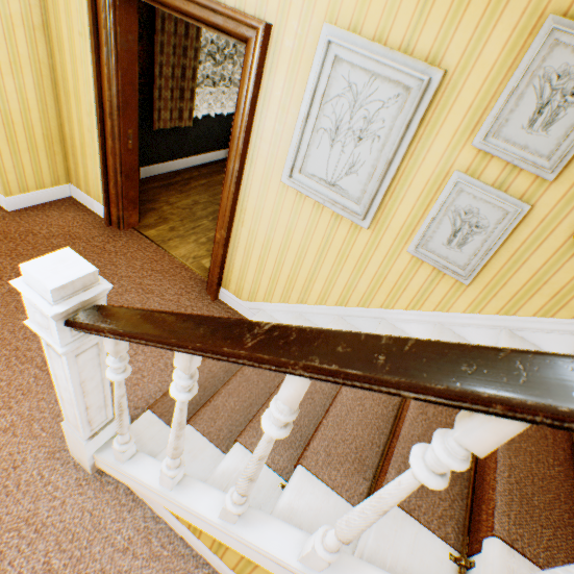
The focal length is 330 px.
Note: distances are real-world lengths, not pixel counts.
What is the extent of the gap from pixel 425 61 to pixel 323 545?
2.22m

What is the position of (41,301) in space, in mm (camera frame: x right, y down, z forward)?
(-876, 49, 1249)

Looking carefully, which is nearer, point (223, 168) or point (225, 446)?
point (225, 446)

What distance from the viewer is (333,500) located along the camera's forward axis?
1572 mm

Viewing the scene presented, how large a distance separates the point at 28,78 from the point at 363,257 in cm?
354

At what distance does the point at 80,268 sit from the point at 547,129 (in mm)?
2195

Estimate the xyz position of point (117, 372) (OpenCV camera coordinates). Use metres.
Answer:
(-0.68, 0.34, 1.40)

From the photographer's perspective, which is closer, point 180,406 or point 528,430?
point 180,406

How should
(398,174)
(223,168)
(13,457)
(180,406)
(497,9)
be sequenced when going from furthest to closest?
1. (223,168)
2. (13,457)
3. (398,174)
4. (497,9)
5. (180,406)

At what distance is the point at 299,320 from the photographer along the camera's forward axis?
3.01m

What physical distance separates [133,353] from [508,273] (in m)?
2.86

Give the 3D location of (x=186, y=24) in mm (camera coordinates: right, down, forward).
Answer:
(-1216, -3220, 4021)

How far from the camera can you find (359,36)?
5.81 feet

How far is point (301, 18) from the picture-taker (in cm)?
192

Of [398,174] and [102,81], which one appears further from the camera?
[102,81]

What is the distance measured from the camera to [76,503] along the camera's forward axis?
6.91ft

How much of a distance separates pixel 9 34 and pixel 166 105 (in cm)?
173

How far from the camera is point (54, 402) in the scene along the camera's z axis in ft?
8.12

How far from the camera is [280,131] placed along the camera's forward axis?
233 centimetres

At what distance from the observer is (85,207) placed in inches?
162

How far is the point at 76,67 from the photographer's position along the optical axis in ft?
10.3

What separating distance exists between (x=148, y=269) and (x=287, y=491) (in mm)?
2786

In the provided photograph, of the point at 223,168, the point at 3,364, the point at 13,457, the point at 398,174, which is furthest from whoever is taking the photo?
the point at 223,168
